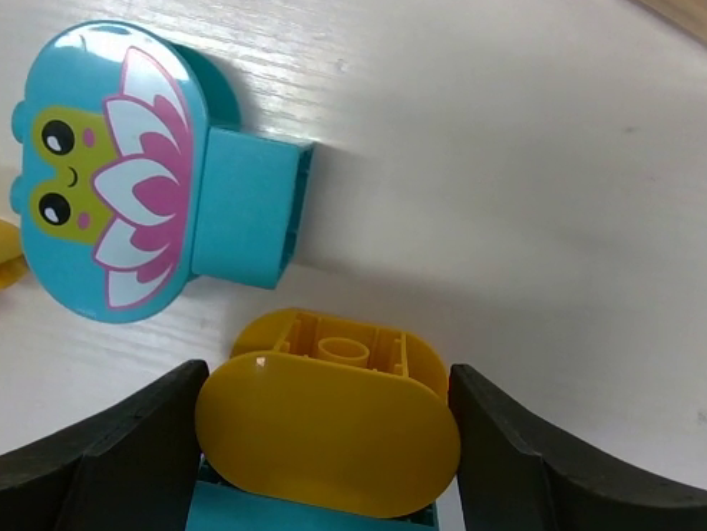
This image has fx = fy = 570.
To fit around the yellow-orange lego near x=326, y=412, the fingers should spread 57 mm.
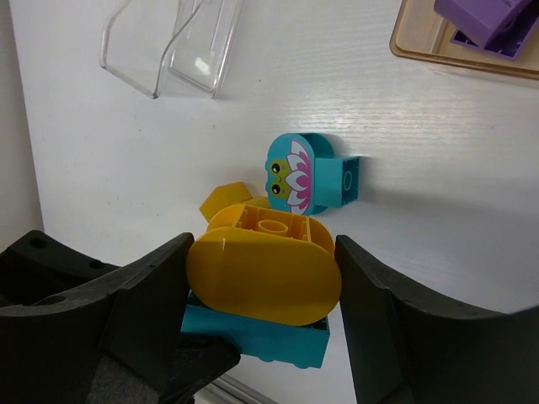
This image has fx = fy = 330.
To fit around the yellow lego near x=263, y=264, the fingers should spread 58 mm.
